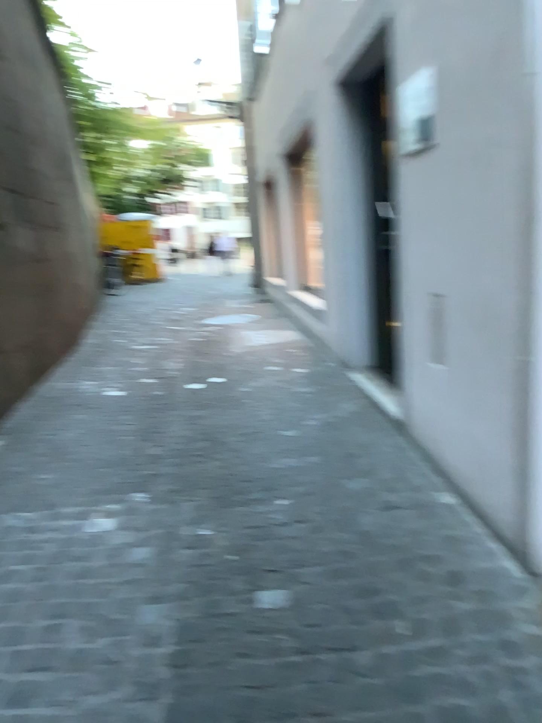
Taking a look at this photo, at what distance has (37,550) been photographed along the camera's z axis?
2.38 m

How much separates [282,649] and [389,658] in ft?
1.01

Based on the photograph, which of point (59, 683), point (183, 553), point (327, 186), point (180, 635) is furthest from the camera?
point (327, 186)

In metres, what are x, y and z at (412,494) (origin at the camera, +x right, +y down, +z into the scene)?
(0.62, 0.61, 2.60)

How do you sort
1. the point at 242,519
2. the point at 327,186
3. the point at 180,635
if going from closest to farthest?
the point at 180,635 < the point at 242,519 < the point at 327,186

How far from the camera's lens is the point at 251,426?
3.68m

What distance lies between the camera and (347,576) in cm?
207

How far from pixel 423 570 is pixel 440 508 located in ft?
1.48

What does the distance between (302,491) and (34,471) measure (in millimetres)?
1440

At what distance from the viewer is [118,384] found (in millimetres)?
4797

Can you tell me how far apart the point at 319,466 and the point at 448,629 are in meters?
1.28

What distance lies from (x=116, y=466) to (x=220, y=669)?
167 cm

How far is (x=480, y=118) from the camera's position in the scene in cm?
179

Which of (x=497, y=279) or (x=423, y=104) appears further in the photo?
(x=423, y=104)

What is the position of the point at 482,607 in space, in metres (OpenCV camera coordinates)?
(0.66, 0.79, 1.85)

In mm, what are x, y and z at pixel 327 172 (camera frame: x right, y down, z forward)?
(421, -1322, 4355)

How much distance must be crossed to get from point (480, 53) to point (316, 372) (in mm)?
3233

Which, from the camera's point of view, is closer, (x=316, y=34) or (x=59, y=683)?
(x=59, y=683)

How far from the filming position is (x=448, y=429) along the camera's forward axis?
7.21 feet

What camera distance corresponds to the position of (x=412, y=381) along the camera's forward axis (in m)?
2.48

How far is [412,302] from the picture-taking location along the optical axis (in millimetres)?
2393

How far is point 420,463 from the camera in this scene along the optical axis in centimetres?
288

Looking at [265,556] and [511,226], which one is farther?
[265,556]
